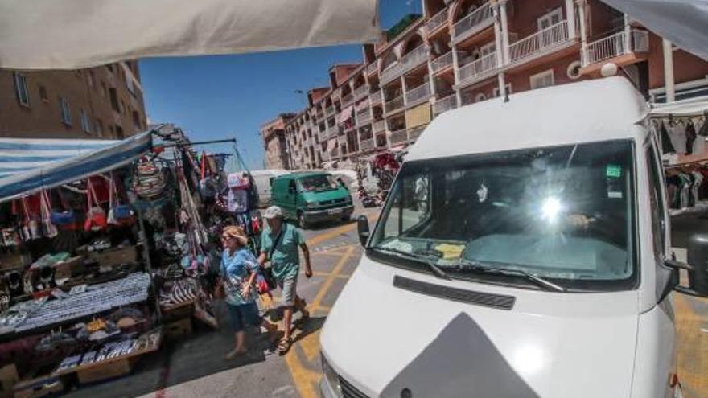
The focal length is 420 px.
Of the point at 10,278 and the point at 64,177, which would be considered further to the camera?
the point at 10,278

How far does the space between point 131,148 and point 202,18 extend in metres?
5.15

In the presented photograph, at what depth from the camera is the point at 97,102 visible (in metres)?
23.0

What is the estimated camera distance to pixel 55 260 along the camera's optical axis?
655cm

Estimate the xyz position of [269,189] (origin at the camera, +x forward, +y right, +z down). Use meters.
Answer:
(28.02, -5.63, -0.64)

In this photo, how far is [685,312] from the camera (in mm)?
5094

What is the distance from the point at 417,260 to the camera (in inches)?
117

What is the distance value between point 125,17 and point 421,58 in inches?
1303

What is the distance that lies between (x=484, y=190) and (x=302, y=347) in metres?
3.38

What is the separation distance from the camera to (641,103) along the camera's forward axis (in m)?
3.41

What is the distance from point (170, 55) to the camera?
1183 millimetres

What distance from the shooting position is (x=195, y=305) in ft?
20.7

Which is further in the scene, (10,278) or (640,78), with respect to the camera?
(640,78)

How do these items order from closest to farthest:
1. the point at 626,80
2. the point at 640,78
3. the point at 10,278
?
1. the point at 626,80
2. the point at 10,278
3. the point at 640,78

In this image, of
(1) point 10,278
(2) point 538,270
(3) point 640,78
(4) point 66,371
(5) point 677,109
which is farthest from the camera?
(3) point 640,78

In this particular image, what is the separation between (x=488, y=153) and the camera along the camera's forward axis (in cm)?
320

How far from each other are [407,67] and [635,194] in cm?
3359

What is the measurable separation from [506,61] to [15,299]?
73.3ft

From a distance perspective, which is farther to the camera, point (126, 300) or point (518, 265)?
point (126, 300)

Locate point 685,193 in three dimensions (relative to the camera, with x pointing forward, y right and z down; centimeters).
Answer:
(1016, 796, -14)

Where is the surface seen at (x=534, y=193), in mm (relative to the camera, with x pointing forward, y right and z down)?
(2857, 1222, -38)

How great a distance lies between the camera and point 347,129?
51.1 metres

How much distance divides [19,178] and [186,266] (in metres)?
2.35
